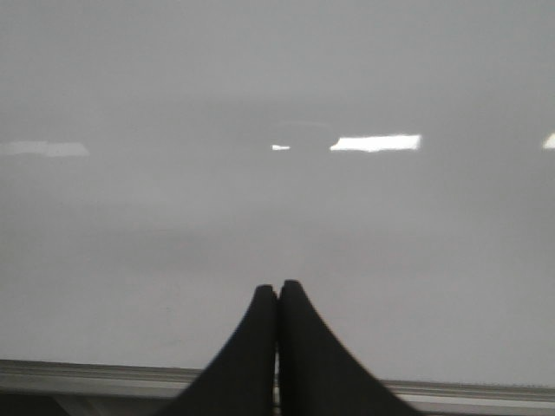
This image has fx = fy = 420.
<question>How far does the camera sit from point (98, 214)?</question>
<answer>Maybe 25.5 cm.</answer>
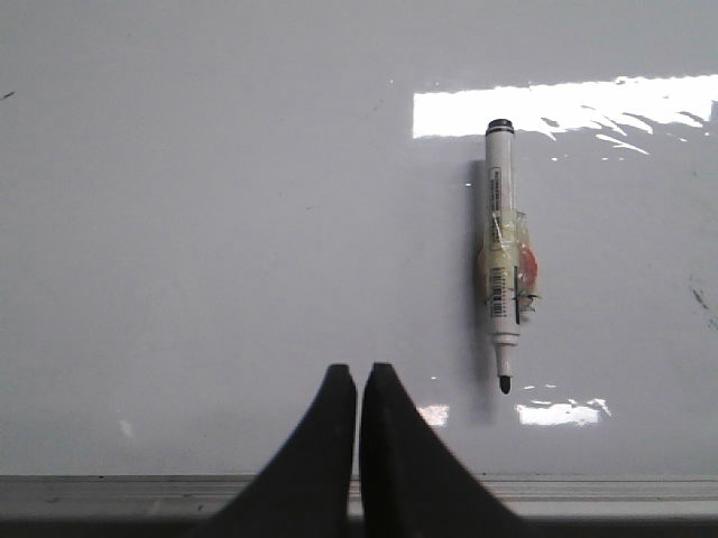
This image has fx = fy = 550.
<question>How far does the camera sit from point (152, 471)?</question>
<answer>Maybe 26.1 cm.</answer>
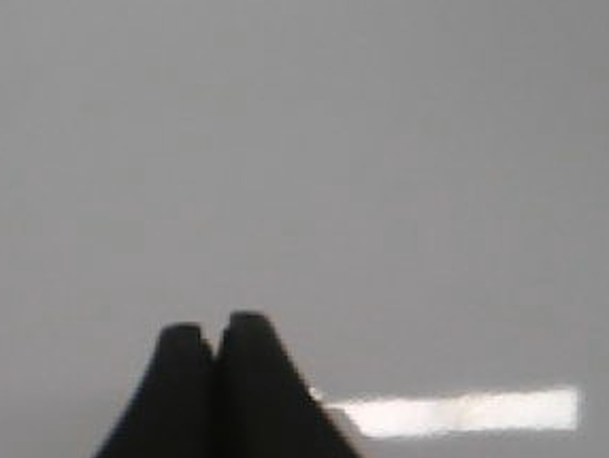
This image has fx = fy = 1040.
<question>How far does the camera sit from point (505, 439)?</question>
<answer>Maybe 24.8 cm.</answer>
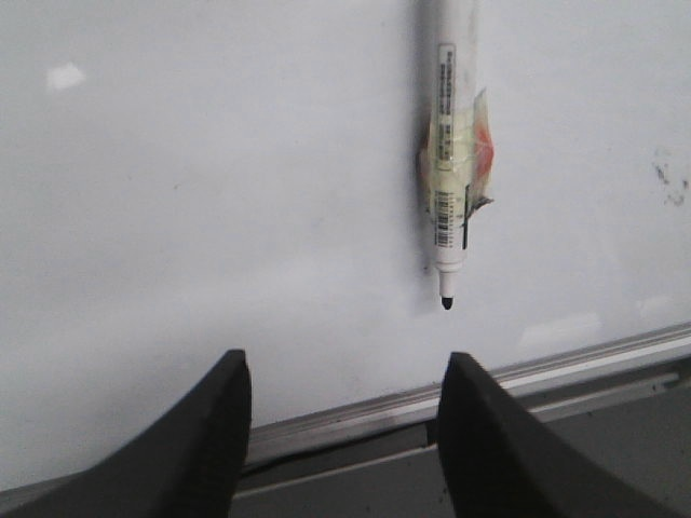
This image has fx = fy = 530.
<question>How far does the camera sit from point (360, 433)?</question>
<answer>Maybe 27.7 cm.</answer>
